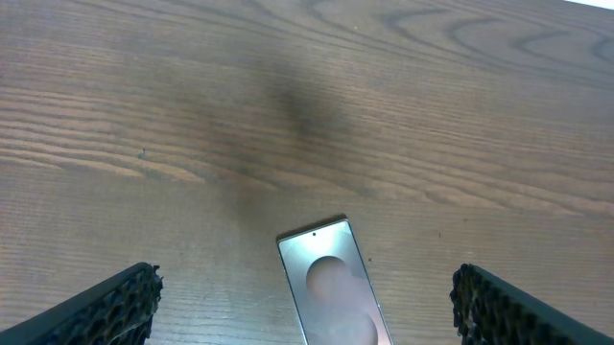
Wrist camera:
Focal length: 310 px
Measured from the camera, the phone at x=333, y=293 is 0.294 m away.
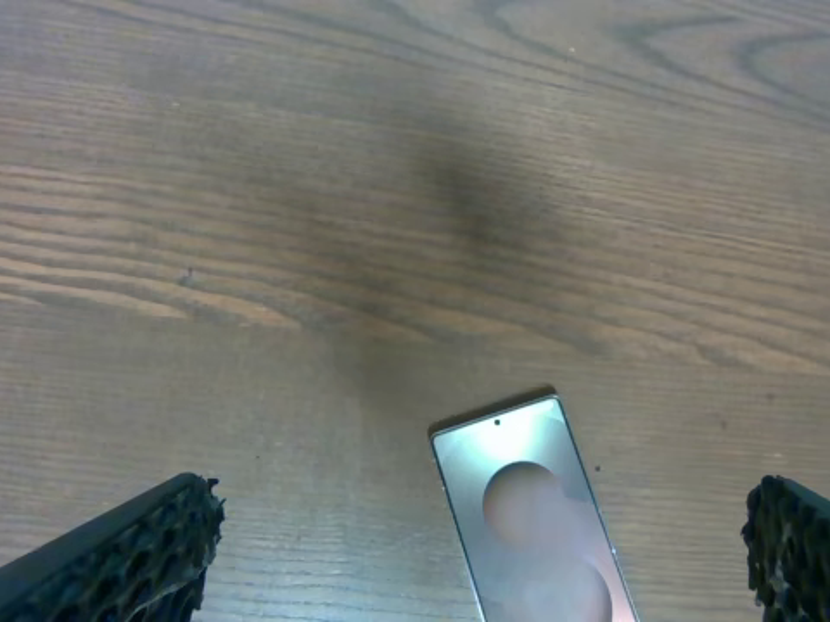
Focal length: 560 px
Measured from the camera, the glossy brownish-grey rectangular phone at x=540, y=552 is 0.291 m away.
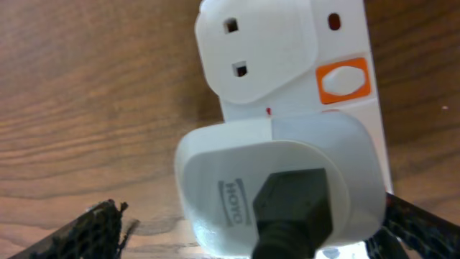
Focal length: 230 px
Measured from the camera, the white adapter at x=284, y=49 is 0.094 m away.
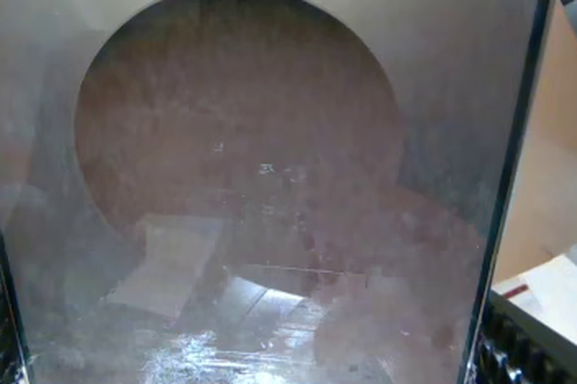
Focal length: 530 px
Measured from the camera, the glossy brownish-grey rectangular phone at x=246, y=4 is 0.070 m away.
